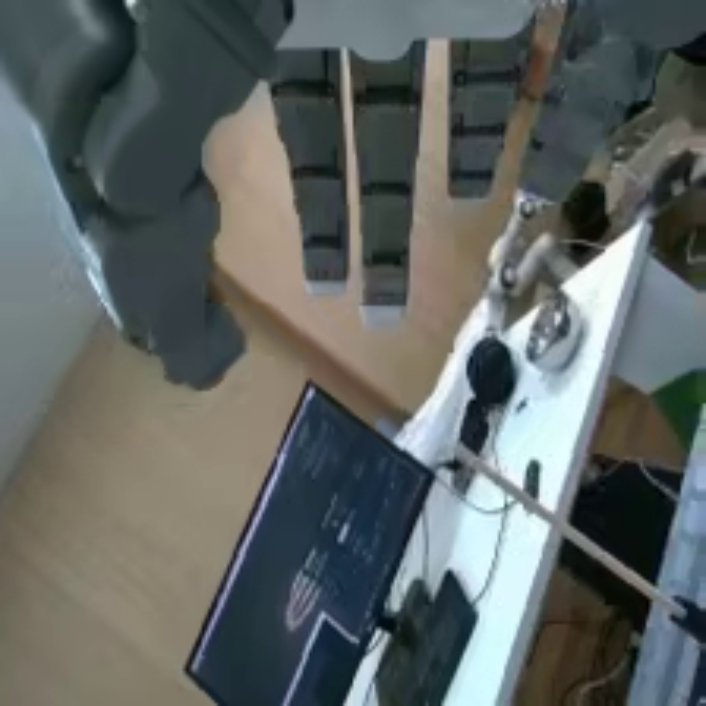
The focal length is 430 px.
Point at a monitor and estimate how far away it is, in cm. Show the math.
Location: (300, 600)
Edges: (245, 535), (386, 596)
Apparent size = sqrt((386 - 245)**2 + (596 - 535)**2) = 154 px
True size ~ 32.1 cm
Depth = focal length * true size / apparent size = 430 * 32.1 / 154 = 89.6 cm
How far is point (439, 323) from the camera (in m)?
2.667
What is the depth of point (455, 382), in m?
1.045
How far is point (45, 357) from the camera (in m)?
2.318
